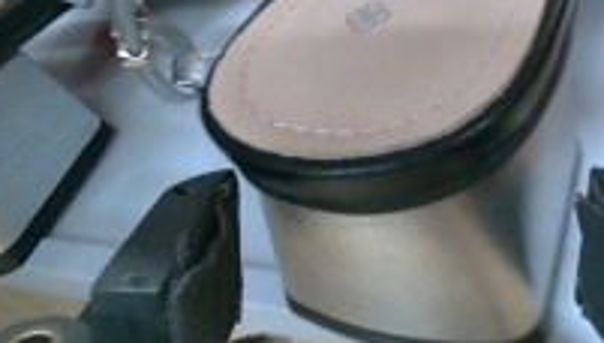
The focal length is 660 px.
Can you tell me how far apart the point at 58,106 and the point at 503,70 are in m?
0.122

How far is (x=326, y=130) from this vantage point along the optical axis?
0.304 ft

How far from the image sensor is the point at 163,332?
2.68 inches

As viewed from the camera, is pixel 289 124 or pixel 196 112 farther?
pixel 196 112

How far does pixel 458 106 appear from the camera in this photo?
0.290 feet

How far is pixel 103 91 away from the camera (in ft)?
0.672

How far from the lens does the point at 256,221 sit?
15.4cm

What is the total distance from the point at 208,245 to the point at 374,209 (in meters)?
0.024

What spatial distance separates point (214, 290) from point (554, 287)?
0.206 feet

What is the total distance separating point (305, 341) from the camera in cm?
13.9

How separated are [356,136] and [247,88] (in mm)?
22

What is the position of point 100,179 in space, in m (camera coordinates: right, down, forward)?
(-0.053, 0.002, 0.180)

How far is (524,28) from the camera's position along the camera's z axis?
0.314ft

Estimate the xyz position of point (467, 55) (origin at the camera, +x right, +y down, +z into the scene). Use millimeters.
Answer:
(24, -17, 95)

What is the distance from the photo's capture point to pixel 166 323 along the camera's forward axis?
0.224 feet

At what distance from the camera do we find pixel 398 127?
89 millimetres

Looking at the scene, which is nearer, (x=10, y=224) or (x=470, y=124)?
(x=470, y=124)

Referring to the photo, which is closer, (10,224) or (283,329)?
(283,329)

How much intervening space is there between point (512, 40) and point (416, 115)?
0.065 ft

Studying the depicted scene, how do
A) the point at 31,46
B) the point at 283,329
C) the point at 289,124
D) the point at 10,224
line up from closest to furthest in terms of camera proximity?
1. the point at 289,124
2. the point at 283,329
3. the point at 10,224
4. the point at 31,46

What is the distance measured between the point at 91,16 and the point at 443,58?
6.69 inches

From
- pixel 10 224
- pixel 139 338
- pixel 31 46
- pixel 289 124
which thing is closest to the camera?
pixel 139 338

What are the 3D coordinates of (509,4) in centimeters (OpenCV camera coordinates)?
(3.3, -2.6, 10.1)
